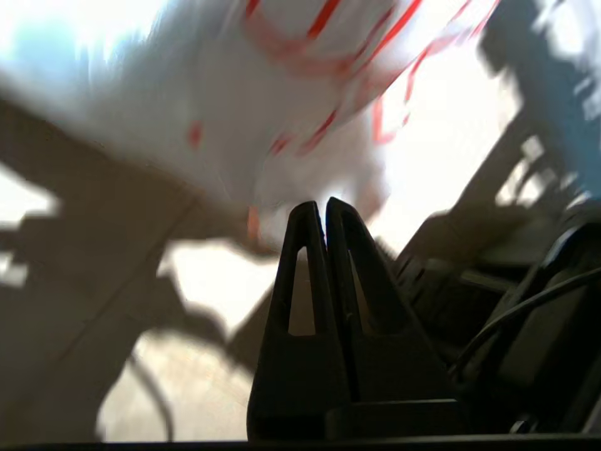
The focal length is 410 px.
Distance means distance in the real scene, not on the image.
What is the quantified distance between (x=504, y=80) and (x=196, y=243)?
43.9cm

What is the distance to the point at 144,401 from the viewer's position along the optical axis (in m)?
0.362

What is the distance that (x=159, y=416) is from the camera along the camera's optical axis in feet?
1.212

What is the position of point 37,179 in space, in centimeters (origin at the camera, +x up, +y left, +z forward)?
(3.6, 20.9, 31.3)

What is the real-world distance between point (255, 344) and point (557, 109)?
0.516 meters

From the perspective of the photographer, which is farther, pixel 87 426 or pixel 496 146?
pixel 496 146

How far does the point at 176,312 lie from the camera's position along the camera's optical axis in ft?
1.208

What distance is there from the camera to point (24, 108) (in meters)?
0.306

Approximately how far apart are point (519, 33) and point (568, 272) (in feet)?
1.208

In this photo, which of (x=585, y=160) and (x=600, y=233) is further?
(x=585, y=160)

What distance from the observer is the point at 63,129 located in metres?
0.319

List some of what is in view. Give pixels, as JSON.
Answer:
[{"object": "bag", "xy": [236, 107]}]

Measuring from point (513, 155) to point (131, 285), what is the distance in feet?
1.614

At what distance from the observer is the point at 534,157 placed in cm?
56.2

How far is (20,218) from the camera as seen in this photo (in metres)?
0.309

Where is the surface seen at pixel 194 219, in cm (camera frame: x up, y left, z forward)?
(0.5, 9.7, 36.7)

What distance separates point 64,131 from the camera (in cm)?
31.9

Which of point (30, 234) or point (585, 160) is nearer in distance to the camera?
point (30, 234)
